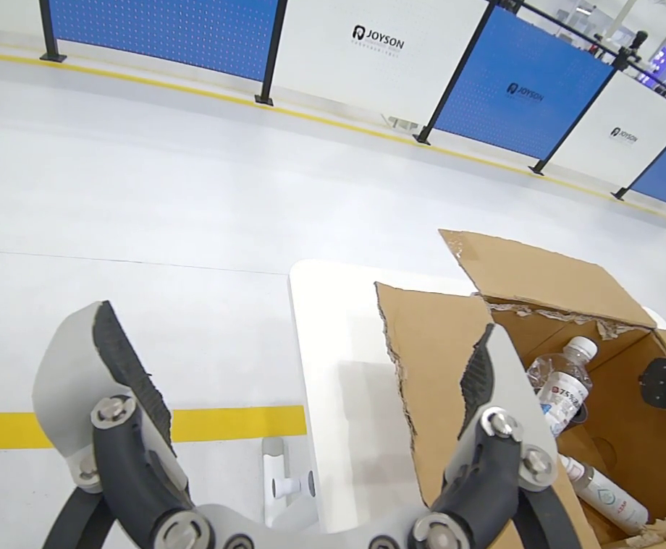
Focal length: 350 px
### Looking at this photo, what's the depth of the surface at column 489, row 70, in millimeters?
2861mm

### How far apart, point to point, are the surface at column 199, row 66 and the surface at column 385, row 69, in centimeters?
136.5cm

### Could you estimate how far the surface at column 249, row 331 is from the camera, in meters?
1.243m

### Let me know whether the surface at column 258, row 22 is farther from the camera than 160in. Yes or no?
no

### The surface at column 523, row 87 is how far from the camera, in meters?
2.994m

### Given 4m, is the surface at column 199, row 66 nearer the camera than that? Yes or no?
yes

